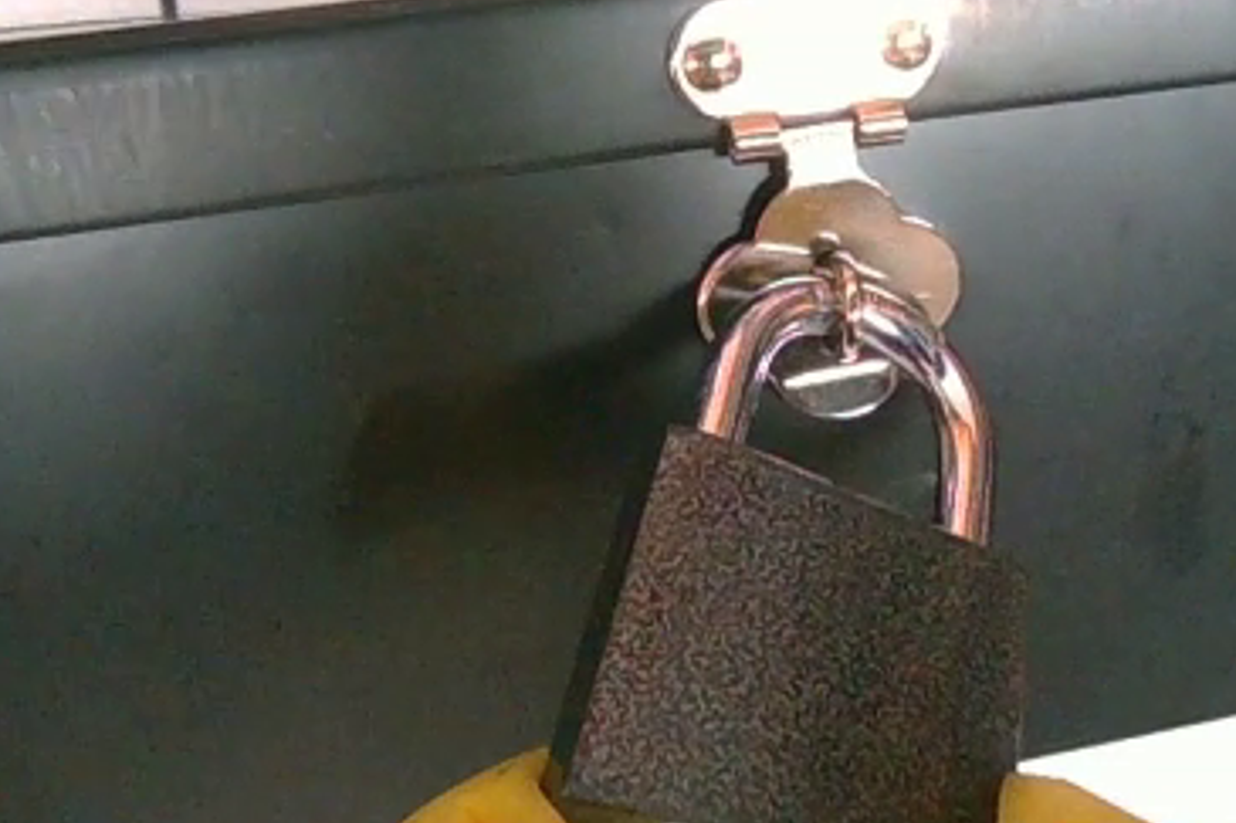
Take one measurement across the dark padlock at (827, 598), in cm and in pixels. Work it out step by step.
Real span ≈ 3.0 cm
Edge pixels: (620, 547), (1020, 647)
Span in pixels = √((1020 − 620)² + (647 − 547)²) = 412 px
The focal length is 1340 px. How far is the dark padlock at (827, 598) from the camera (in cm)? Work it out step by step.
Depth = focal length × real span / span in pixels = 1340 × 3.0 / 412 = 9.8 cm
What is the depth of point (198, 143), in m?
0.13
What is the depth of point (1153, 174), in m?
0.14
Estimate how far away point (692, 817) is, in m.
0.08
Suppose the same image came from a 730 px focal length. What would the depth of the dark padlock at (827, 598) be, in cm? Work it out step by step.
Depth = focal length × real span / span in pixels = 730 × 3.0 / 412 = 5.3 cm
